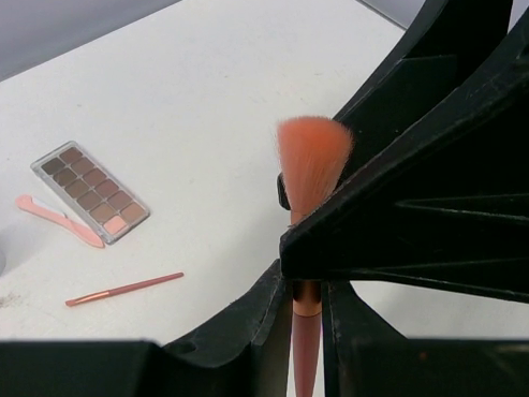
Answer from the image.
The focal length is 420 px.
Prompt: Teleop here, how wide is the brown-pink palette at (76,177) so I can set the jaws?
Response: 5.1 cm

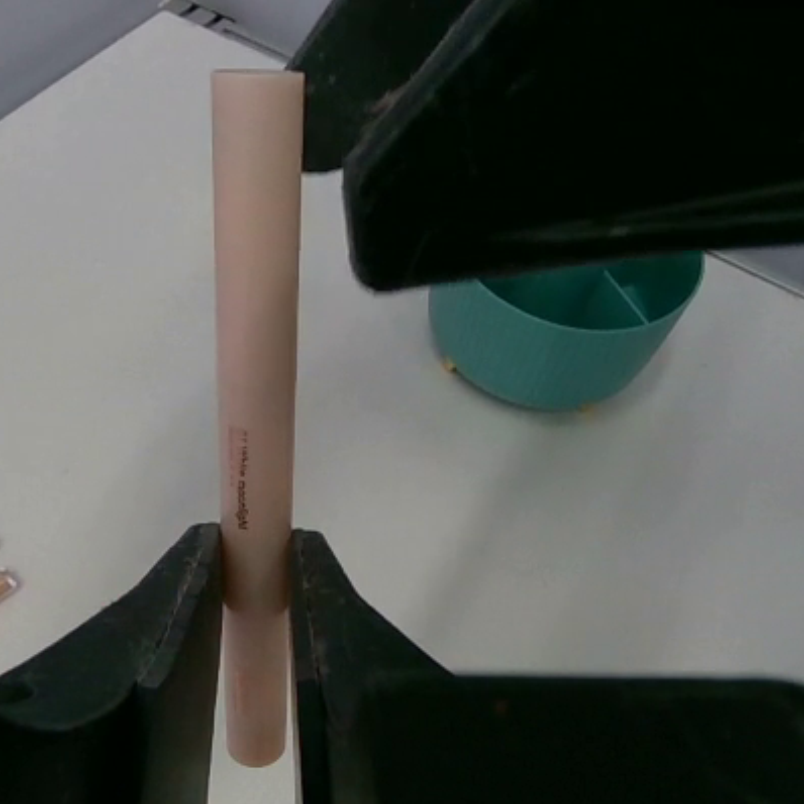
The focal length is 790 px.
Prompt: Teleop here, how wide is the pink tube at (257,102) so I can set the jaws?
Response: 1.2 cm

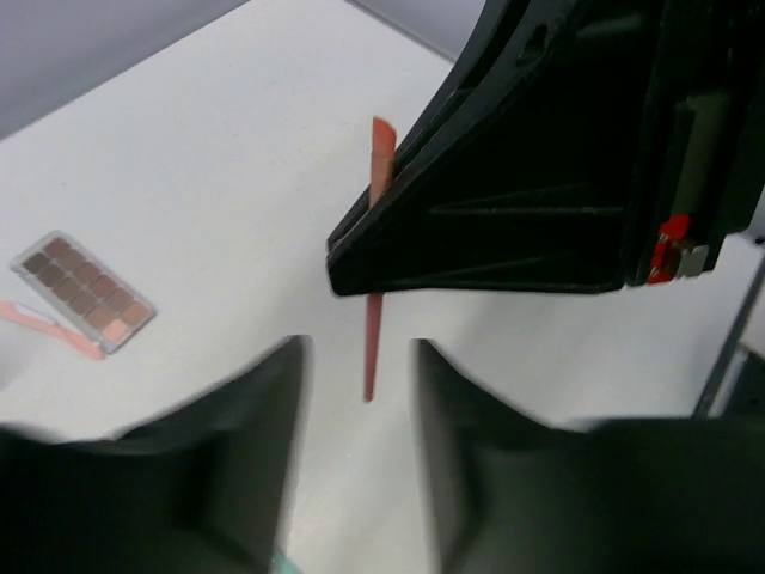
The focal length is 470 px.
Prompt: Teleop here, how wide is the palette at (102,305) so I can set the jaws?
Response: 5.3 cm

